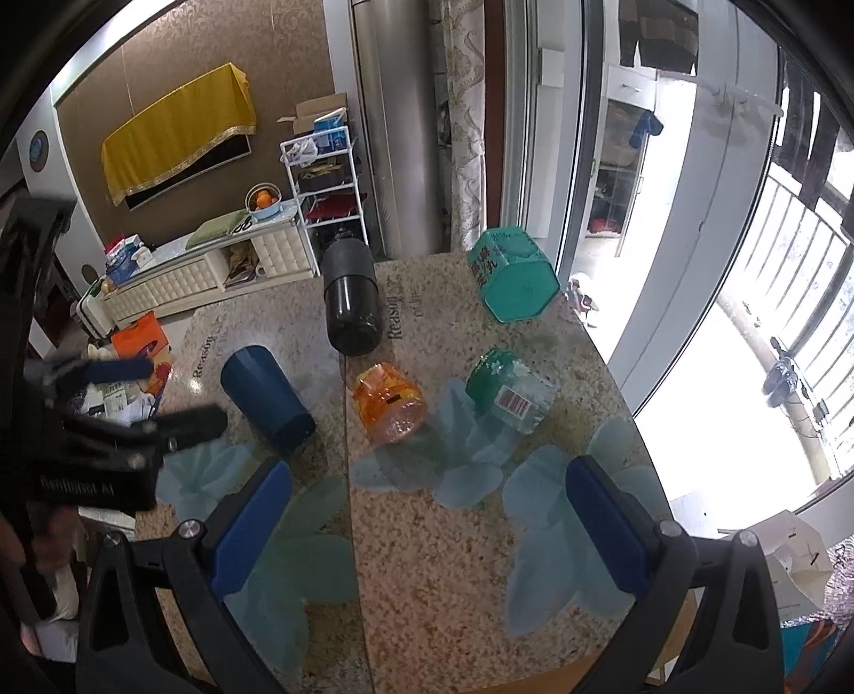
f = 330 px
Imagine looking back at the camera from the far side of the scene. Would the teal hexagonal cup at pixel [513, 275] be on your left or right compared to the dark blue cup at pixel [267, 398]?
Left
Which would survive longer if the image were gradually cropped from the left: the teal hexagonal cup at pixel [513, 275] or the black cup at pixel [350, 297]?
The teal hexagonal cup
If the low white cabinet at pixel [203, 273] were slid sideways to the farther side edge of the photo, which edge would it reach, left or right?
Right
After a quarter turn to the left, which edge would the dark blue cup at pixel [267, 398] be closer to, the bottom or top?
Bottom
